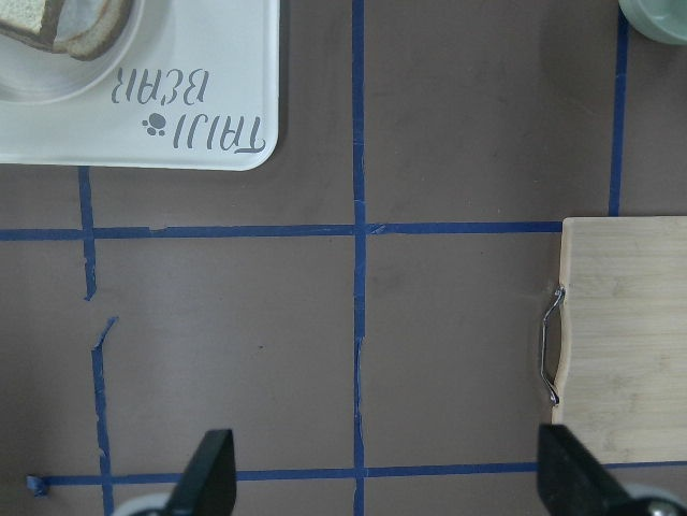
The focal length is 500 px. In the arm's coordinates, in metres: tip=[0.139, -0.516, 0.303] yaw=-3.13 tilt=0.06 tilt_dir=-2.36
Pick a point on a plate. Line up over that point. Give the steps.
Plate: pixel (34, 75)
Where the gripper would land: (346, 297)
Gap right in the image ≈ -0.265 m
Gap up in the image ≈ 0.200 m
Image right, in the arm's axes = (cos(yaw), sin(yaw)) = (cos(-3.13), sin(-3.13)) = (-1.000, -0.012)
Image up, in the arm's axes = (-sin(yaw), cos(yaw)) = (0.012, -1.000)
Move = gap right · image right + gap up · image up = -0.265 · (-1.000, -0.012) + 0.200 · (0.012, -1.000) = (0.267, -0.197) m
Goal = tip + move = (0.139, -0.516) + (0.267, -0.197) = (0.406, -0.713) m
Length of the move = √(0.267² + (-0.197)²) = 0.332 m
Lined up to begin with (within 0.02 m)? 0.332 ≥ 0.02, so no
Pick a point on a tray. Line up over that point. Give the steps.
Tray: pixel (189, 101)
Where the gripper would land: (346, 297)
Gap right in the image ≈ -0.134 m
Gap up in the image ≈ 0.177 m
Image right, in the arm's axes = (cos(yaw), sin(yaw)) = (cos(-3.13), sin(-3.13)) = (-1.000, -0.012)
Image up, in the arm's axes = (-sin(yaw), cos(yaw)) = (0.012, -1.000)
Move = gap right · image right + gap up · image up = -0.134 · (-1.000, -0.012) + 0.177 · (0.012, -1.000) = (0.136, -0.175) m
Goal = tip + move = (0.139, -0.516) + (0.136, -0.175) = (0.275, -0.691) m
Length of the move = √(0.136² + (-0.175)²) = 0.222 m
Lined up to begin with (within 0.02 m)? 0.222 ≥ 0.02, so no
